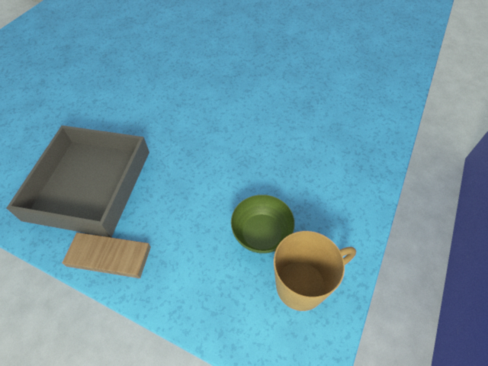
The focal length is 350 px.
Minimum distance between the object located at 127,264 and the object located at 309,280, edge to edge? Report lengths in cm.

21.0 centimetres

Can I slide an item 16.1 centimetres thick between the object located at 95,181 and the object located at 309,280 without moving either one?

Yep

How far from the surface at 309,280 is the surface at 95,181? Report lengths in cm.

42.8 centimetres

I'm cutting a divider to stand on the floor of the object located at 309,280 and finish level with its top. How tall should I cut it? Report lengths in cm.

9.2 centimetres

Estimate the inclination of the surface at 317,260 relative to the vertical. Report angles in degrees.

5°

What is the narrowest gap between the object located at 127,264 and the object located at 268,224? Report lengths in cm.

13.8 centimetres

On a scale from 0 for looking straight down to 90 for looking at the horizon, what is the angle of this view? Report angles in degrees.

34°

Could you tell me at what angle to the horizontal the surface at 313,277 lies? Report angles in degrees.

0°

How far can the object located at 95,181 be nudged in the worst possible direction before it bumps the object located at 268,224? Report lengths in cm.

19.9 centimetres

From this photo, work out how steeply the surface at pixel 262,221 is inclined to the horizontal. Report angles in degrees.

0°

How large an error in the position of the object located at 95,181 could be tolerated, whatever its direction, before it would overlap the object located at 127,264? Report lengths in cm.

0.6 centimetres

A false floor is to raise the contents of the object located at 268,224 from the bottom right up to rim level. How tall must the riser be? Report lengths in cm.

3.5 centimetres

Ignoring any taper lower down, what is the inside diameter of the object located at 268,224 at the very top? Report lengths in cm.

10.0 centimetres

